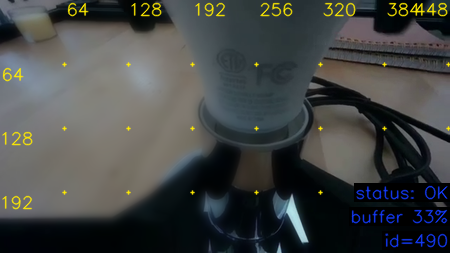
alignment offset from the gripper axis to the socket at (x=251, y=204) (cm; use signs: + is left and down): (0.0, 0.5)
